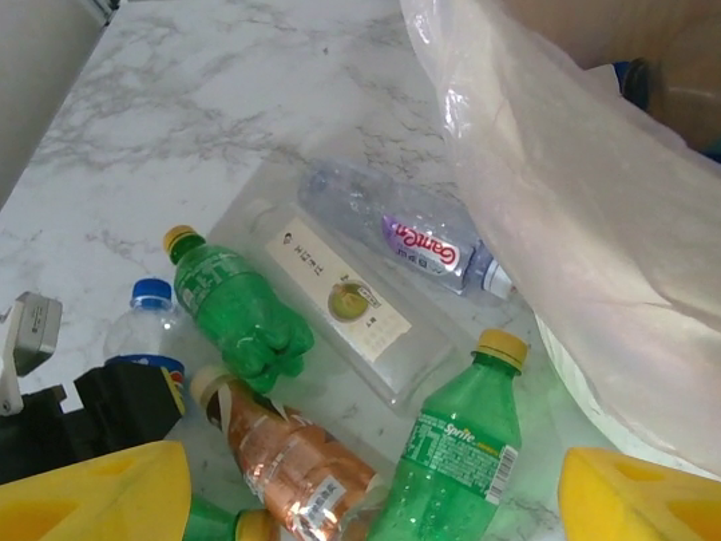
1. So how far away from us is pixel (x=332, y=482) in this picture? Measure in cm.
29.4 centimetres
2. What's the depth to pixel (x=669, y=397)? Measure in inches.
2.8 inches
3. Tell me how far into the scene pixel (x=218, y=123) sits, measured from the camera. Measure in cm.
53.5 centimetres
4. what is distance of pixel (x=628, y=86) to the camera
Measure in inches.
9.9 inches
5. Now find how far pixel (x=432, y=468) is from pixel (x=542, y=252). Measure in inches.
9.2 inches
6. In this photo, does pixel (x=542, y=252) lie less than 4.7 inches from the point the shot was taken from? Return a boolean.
True
